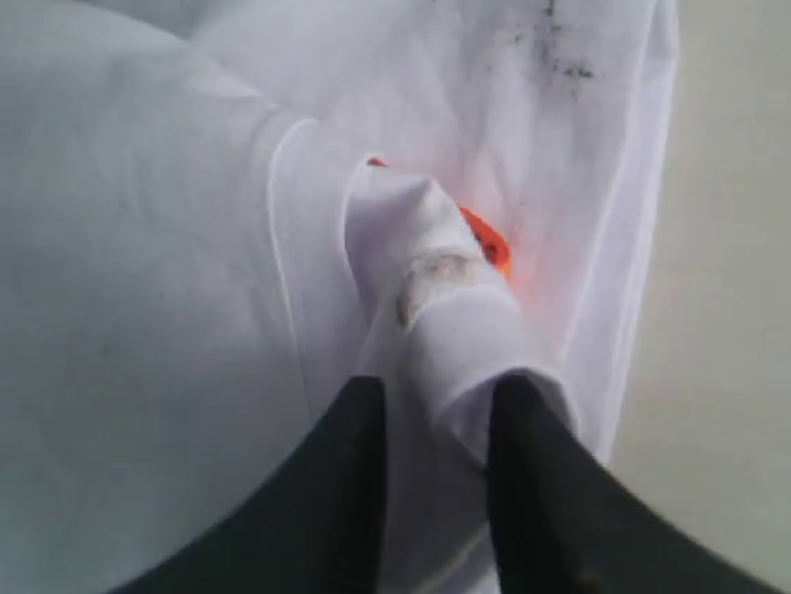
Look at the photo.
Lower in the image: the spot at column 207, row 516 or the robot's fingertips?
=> In the image, the spot at column 207, row 516 appears lower than the robot's fingertips.
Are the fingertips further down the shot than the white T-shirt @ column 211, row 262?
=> Yes.
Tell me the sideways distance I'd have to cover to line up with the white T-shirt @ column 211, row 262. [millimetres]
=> About 49 mm to the left, I think.
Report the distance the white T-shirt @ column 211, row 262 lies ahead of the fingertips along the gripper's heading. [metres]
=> 0.038 m forward.
